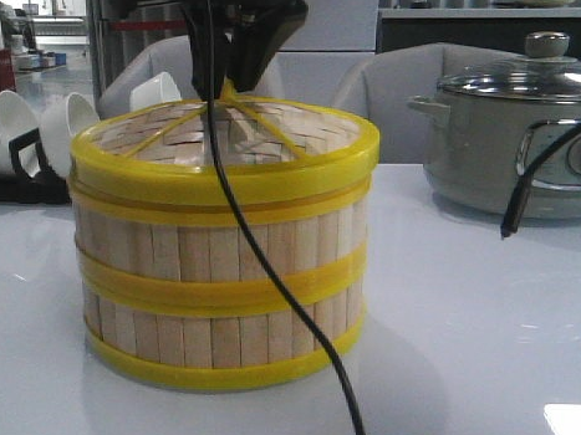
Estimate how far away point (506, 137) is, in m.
0.651
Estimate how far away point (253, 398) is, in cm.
40.0
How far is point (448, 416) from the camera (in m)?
0.382
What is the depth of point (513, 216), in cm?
26.2
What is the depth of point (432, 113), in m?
0.708
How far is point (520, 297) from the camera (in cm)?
53.1
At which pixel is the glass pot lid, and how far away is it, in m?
(548, 70), 0.698 m
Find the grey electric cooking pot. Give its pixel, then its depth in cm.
(489, 122), 65.9 cm
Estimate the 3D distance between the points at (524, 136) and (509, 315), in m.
0.234
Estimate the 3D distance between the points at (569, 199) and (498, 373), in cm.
31.5
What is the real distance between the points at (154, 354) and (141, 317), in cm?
2.6
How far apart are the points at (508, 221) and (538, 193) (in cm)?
44.0
